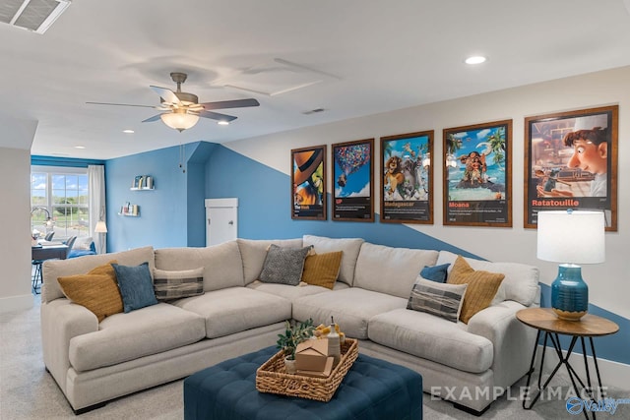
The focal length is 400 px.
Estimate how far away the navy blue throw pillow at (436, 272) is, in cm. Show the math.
Opposite edges: (419, 273), (447, 273)
Real size ≈ 23.2 cm
Size in the image = 447 − 419 = 28 px
Distance = focal length × real size / size in the image = 400 × 23.2 / 28 = 331.4 cm
